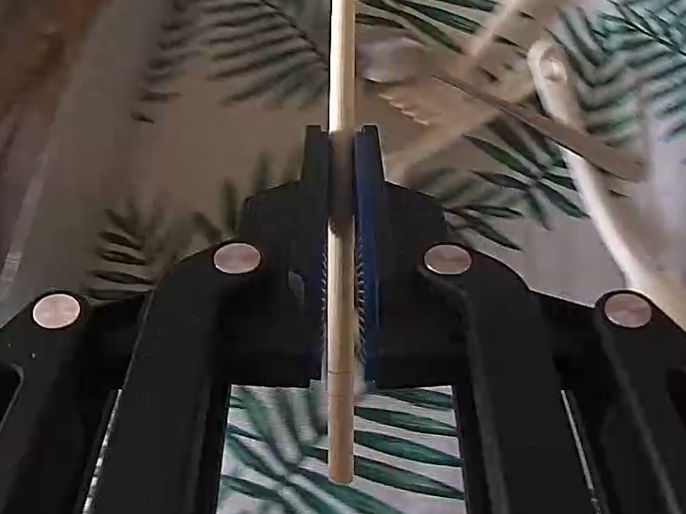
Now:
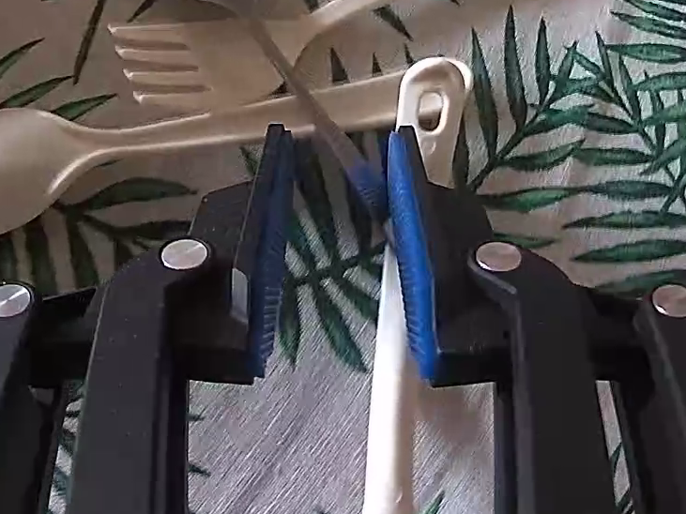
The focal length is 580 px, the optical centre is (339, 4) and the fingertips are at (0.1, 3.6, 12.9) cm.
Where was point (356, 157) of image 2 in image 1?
[527, 114]
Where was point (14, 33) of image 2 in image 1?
[292, 139]
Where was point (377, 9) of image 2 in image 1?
[494, 39]
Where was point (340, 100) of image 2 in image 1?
[502, 90]
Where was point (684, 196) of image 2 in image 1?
out of view
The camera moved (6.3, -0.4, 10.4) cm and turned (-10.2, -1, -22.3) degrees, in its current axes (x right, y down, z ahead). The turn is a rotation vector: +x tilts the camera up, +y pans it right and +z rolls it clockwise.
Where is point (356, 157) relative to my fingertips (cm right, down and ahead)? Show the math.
In image 1: (527, 114)
Lens distortion: too large to triangulate
Depth by eye ≈ 13.0 cm
Right of the camera = (x − centre x) × depth ÷ focal length = (356 − 339) × 13.0 ÷ 580 = 0.4 cm
Down from the camera = (y − centre y) × depth ÷ focal length = (157 − 4) × 13.0 ÷ 580 = 3.4 cm
Offset = (right, down, depth) − fingertips = (0.4, 3.4, 13.0) − (0.1, 3.6, 12.9) = (0.3, -0.2, 0.1) cm
Between the fingers? yes
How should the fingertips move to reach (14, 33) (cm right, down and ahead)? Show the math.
In image 1: (292, 139)
Lens distortion: too large to triangulate
Depth by eye ≈ 14.0 cm
Right of the camera ≈ -8.9 cm
Down from the camera ≈ 0.8 cm
Offset = (right, down, depth) − fingertips = (-8.9, 0.8, 14.0) − (0.1, 3.6, 12.9) = (-9.0, -2.8, 1.1) cm
Between the fingers? no
